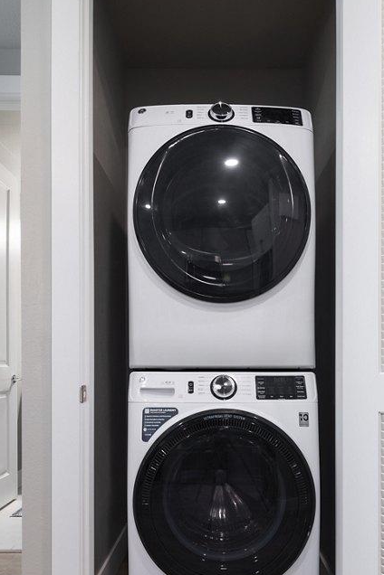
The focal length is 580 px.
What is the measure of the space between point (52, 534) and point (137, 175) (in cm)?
111

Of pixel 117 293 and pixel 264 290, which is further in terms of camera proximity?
pixel 117 293

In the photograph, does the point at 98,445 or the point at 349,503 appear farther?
the point at 98,445

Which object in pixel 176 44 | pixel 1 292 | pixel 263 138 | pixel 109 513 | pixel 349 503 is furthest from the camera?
pixel 1 292

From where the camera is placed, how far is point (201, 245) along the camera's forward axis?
1863mm

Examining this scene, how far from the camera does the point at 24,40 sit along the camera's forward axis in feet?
5.65

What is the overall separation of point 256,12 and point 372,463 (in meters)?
1.89

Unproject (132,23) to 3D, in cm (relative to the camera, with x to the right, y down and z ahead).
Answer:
(-26, -116, 258)

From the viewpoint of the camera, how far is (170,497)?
1.81 metres

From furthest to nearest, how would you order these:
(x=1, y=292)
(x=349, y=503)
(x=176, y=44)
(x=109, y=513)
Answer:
(x=1, y=292)
(x=176, y=44)
(x=109, y=513)
(x=349, y=503)

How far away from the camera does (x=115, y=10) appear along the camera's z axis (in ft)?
8.14

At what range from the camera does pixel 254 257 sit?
185cm

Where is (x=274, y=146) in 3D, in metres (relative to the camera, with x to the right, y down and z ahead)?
(0.27, -0.46, 1.89)

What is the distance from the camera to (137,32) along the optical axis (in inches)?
105

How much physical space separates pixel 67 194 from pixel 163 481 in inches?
35.9

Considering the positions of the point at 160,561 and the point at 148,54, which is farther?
the point at 148,54

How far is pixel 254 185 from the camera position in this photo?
6.13ft

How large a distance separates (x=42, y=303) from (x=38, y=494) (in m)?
0.54

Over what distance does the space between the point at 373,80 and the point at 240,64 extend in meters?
1.49

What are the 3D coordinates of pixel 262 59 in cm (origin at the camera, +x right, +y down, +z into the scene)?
(35, -113, 290)

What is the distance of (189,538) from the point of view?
5.88 ft

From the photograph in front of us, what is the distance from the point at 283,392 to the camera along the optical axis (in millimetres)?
1834

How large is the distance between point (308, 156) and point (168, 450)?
1.04 meters
